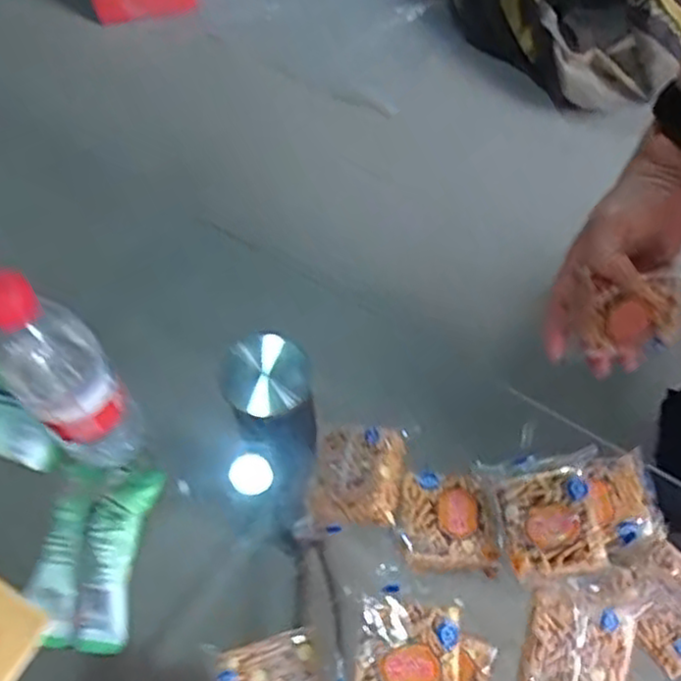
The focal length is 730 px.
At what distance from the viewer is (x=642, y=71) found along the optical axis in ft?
4.64

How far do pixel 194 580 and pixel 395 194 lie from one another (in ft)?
3.01

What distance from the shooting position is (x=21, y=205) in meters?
1.45

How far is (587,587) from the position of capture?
0.48m

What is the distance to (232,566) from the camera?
1.02 meters

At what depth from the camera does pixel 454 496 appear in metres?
0.54

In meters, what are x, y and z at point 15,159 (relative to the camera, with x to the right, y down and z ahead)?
(-0.632, -0.351, 1.414)

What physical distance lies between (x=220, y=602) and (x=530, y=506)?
1.978ft

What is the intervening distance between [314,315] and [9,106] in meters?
0.79

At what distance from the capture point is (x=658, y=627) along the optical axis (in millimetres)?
482

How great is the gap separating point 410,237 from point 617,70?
524 millimetres

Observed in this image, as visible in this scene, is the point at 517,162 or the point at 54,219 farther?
the point at 517,162

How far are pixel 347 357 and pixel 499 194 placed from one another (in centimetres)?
50.8

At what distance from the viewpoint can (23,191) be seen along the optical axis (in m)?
1.44

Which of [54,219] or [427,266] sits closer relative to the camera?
[54,219]

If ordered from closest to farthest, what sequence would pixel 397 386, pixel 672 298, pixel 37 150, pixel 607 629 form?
1. pixel 607 629
2. pixel 672 298
3. pixel 37 150
4. pixel 397 386

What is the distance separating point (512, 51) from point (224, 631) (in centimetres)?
128.5

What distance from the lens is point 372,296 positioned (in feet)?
5.25

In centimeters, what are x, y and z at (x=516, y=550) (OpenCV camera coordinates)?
(12.0, 14.3, 49.7)

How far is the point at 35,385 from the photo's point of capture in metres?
0.51

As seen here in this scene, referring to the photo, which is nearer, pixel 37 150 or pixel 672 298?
pixel 672 298

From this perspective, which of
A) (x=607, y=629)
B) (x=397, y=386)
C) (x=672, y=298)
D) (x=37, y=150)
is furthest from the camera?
(x=397, y=386)

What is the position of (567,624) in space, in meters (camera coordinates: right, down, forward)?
(0.145, 0.182, 0.466)
